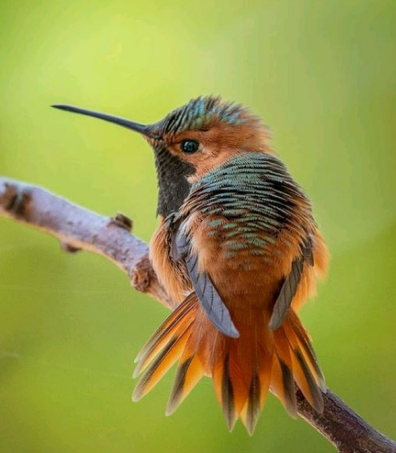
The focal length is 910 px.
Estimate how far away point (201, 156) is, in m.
0.166
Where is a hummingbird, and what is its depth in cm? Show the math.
Location: (229, 261)
Edge pixels: (204, 98), (252, 433)
Size in pixels = √((252 − 204)² + (433 − 98)²) = 338 px
True size ≈ 5.4 cm
Distance = focal length × true size ÷ size in pixels = 910 × 5.4 ÷ 338 = 14.5 cm
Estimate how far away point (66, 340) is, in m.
0.204
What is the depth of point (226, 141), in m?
0.167
